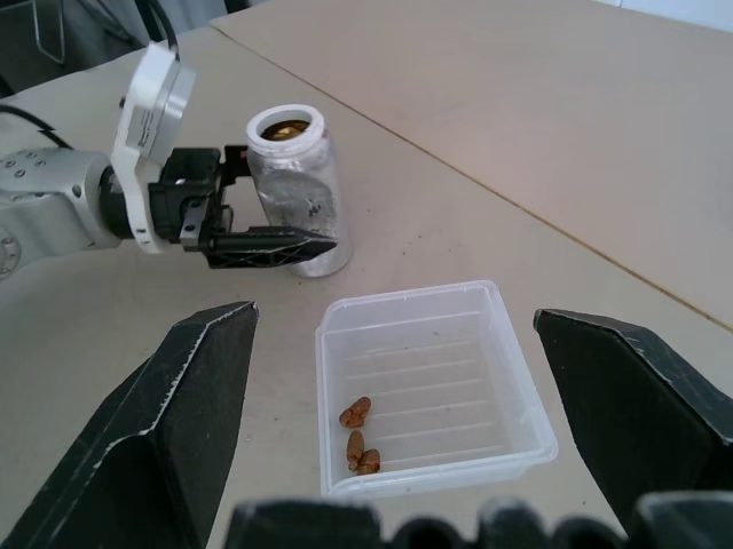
How much distance separates the camera from the point at (474, 219)? Use a full sentence.

The depth of the point at (474, 219) is 34.6 cm.

Along the viewing direction, how far away is the point at (475, 378)? Use a full sentence.

From the lens, the point at (475, 378) is about 26.2 cm away.

distance camera the point at (502, 402)
Use a full sentence.

Measured from the camera, the point at (502, 402) is 24.7 cm away.

Give an estimate of the distance between the point at (474, 219) and the point at (174, 216). Use a full sentence.

The straight-line distance between the point at (474, 219) and the point at (174, 216) is 21.3 cm.

What's the depth of the point at (680, 359) in this frame? Use a full sentence.

By my estimate, the point at (680, 359) is 6.9 cm from the camera.

Give the depth of the point at (174, 216) relative to the camera. Use a full sentence.

From where the picture was taken, the point at (174, 216) is about 25.1 cm away.

